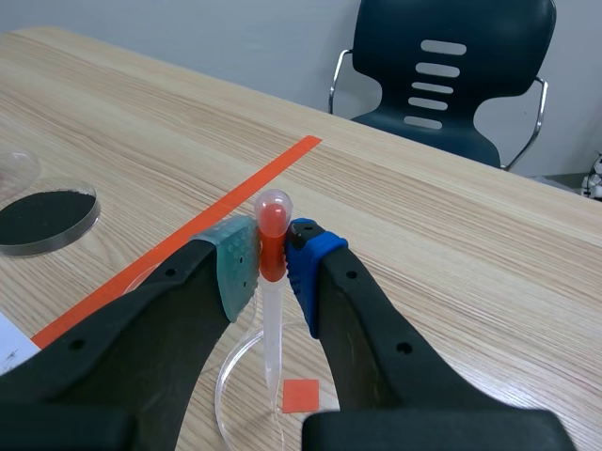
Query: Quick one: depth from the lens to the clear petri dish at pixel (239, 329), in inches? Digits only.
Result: 9.5
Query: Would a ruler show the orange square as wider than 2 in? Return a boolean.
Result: false
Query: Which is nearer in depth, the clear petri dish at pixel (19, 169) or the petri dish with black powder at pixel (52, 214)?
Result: petri dish with black powder
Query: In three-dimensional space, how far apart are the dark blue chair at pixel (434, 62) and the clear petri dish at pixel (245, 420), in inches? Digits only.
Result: 38.3
